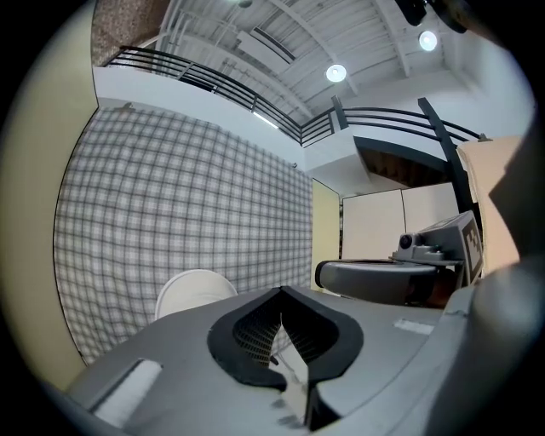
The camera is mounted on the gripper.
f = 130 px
Please report the distance between the lens and the point at [271, 137]. Give it in cm. No need to be exact. Say it as you would aloud.
Answer:
one hundred eighty-nine centimetres
Compute the depth of the point at [362, 149] in camera coordinates. Give it in cm. No need to be exact. Say it as you would aloud.
Answer:
one hundred seventy-two centimetres
Depth-wise, which is further back, the point at [177, 234] or the point at [312, 275]?
Answer:
the point at [312, 275]
So which is further, the point at [253, 131] or the point at [195, 303]?
Answer:
the point at [253, 131]
